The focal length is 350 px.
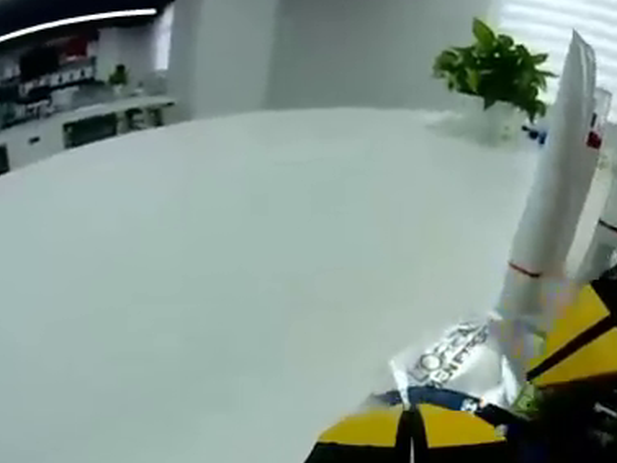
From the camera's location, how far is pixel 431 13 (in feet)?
7.301

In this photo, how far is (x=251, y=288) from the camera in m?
0.237

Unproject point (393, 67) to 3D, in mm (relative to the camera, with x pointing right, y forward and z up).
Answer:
(631, 2600, 1369)

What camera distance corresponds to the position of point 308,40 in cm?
317.3

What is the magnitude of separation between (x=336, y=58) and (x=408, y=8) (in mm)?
848

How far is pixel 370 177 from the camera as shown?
47.4cm

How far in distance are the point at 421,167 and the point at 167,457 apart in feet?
1.704

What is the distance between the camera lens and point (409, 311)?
0.699ft

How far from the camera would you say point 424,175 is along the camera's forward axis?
0.496m

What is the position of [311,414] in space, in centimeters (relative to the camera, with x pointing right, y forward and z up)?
(-0.3, 14.6, -8.4)

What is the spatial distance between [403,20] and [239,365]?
9.707 feet

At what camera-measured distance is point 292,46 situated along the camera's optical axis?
3.343 meters

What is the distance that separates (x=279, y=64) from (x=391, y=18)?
1.468 m

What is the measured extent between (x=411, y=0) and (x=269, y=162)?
2635 millimetres

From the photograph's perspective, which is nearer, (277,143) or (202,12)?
(277,143)

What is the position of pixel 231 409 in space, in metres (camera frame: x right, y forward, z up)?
(-0.042, 0.149, -0.082)

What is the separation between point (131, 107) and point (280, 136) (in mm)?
1844

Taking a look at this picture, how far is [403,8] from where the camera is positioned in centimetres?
237.0

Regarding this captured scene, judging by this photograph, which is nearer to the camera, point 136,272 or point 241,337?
point 241,337

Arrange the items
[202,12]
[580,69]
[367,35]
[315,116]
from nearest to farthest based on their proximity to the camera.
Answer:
[580,69], [315,116], [202,12], [367,35]

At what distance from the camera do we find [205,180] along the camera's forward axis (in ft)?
1.485

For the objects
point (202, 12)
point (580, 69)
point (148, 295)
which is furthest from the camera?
point (202, 12)

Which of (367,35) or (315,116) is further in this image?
(367,35)
